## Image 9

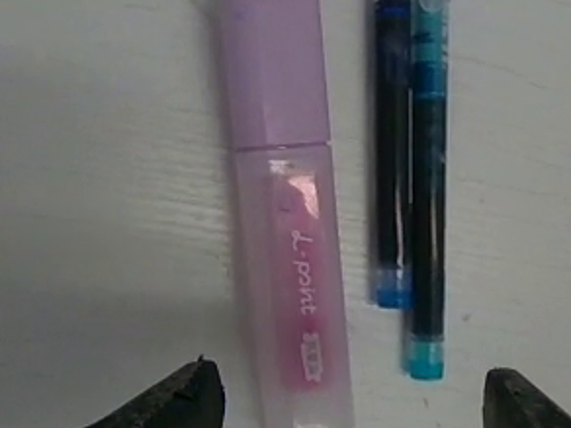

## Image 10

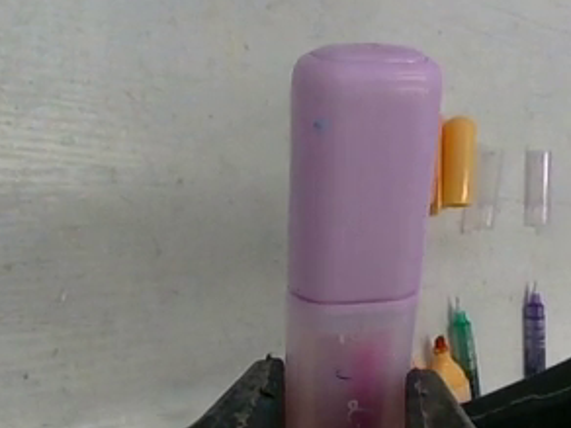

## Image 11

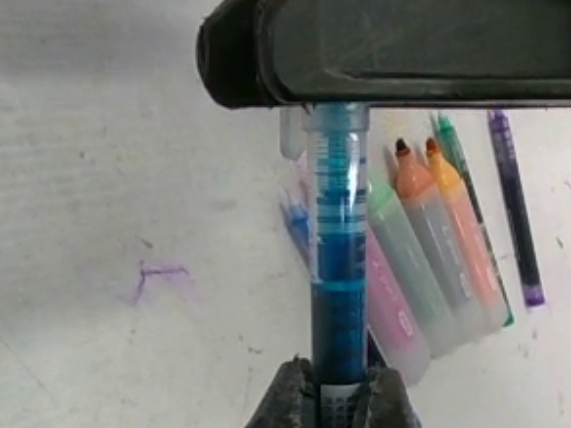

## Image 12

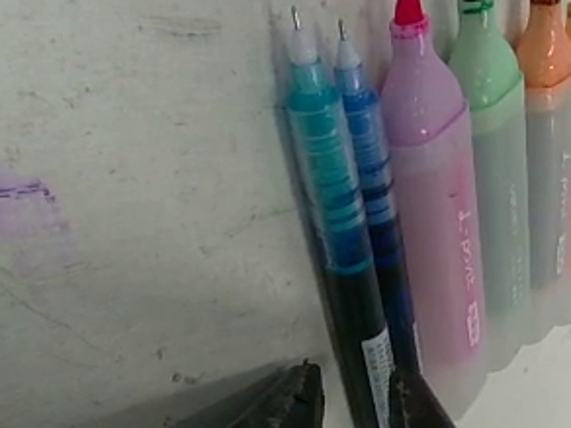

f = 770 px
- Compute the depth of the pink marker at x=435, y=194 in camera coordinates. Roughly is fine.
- 15 cm.
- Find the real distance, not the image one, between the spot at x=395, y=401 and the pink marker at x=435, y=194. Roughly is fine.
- 5 cm.
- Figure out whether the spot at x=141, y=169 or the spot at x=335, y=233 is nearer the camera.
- The spot at x=141, y=169.
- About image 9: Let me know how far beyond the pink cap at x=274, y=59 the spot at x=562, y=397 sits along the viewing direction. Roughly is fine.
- 3 cm.
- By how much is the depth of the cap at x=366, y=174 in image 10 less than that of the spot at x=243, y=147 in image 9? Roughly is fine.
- 6 cm.
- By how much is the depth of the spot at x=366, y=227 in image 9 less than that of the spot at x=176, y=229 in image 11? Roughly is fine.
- 6 cm.
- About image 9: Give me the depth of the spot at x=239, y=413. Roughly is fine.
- 20 cm.
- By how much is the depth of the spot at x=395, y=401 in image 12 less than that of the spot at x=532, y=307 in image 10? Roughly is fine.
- 28 cm.
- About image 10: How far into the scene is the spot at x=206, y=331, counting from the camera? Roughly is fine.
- 28 cm.
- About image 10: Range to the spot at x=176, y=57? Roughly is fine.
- 28 cm.
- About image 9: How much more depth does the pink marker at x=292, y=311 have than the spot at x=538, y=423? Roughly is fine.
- 8 cm.
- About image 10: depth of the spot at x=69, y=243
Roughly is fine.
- 25 cm.
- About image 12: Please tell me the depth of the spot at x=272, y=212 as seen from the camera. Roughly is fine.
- 13 cm.
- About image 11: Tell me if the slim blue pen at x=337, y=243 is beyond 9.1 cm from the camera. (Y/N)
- Y.
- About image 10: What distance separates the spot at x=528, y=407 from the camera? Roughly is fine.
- 16 cm.
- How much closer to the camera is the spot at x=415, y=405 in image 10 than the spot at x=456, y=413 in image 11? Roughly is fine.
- 25 cm.
